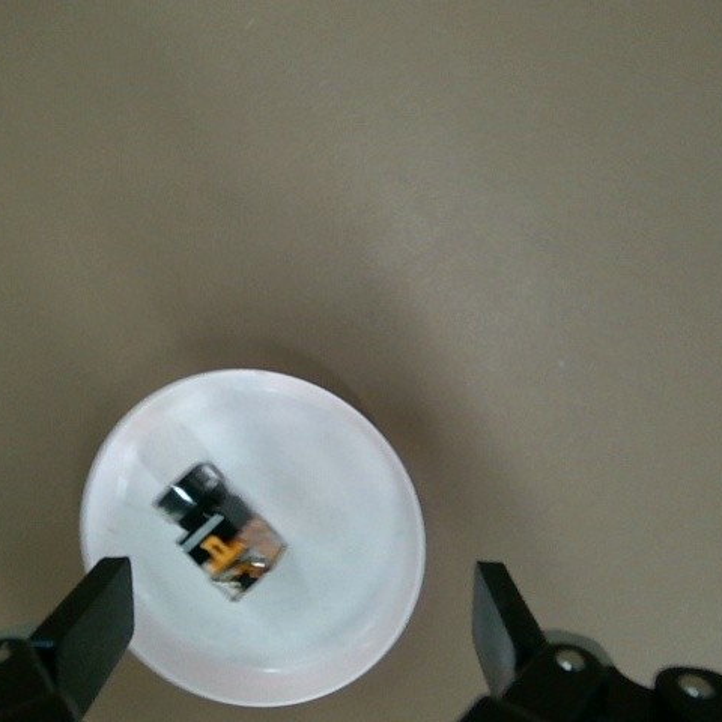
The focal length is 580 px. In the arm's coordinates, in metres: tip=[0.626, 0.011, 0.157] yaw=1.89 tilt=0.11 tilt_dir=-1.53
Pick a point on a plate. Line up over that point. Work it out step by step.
Plate: pixel (298, 452)
Going straight down, the gripper lands at: (352, 453)
Offset right in the image ~ -0.029 m
Offset up in the image ~ 0.000 m
Image right, in the arm's axes = (cos(yaw), sin(yaw)) = (cos(1.89), sin(1.89)) = (-0.314, 0.949)
Image up, in the arm's axes = (-sin(yaw), cos(yaw)) = (-0.949, -0.314)
Move = offset right * image right + offset up * image up = -0.029 * (-0.314, 0.949) + 0.000 * (-0.949, -0.314) = (0.009, -0.028) m
New position = tip + move = (0.626, 0.011) + (0.009, -0.028) = (0.635, -0.017) m
Length of the move = sqrt(0.009**2 + (-0.028)**2) = 0.029 m
Lined up before the move (within 0.02 m)? 0.029 >= 0.02, so no
